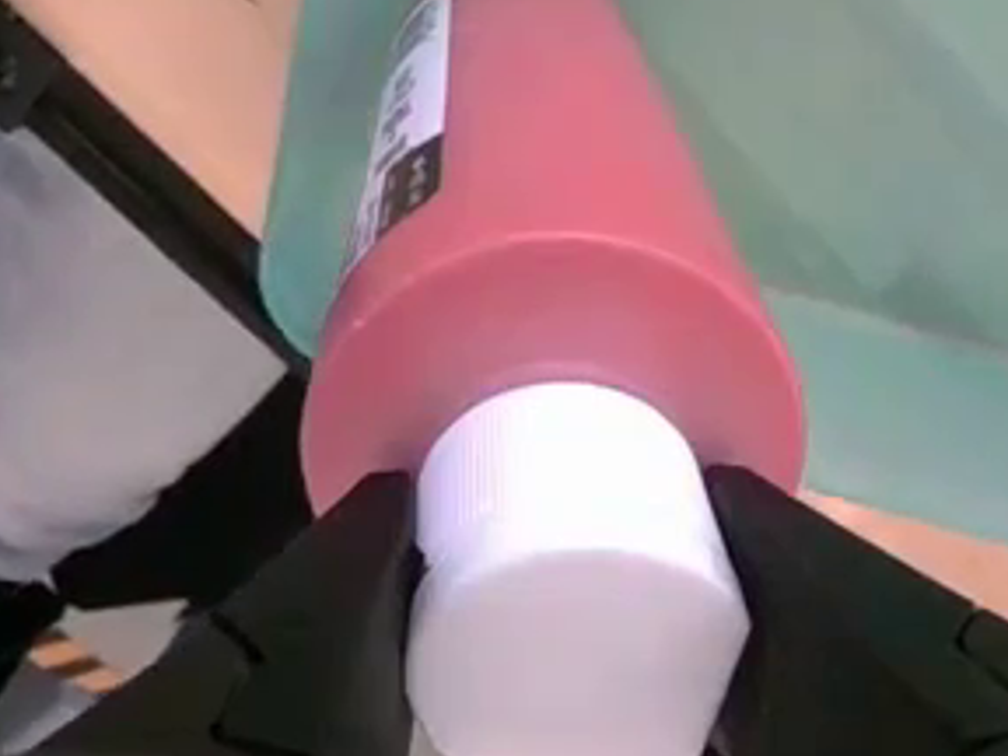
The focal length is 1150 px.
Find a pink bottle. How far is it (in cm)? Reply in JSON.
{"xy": [554, 362], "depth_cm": 10.6}
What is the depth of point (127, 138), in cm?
26.3
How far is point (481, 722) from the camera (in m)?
0.093
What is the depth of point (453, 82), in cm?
15.1
